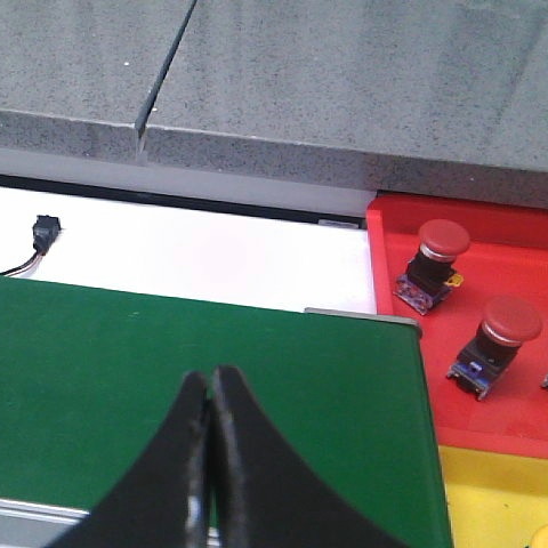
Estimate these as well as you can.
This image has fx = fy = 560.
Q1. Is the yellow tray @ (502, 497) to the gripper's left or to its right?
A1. Right

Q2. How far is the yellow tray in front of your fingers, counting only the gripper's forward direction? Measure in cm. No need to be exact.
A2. Approximately 19cm

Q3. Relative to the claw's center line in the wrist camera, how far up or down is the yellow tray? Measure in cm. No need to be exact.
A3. 20cm down

